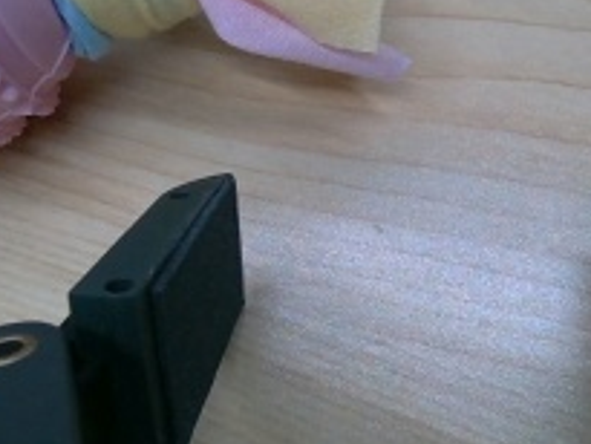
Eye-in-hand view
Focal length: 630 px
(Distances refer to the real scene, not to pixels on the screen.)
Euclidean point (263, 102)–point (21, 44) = 44 millimetres
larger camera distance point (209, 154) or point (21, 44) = point (209, 154)
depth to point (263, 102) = 128 millimetres
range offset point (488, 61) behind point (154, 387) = 61 millimetres
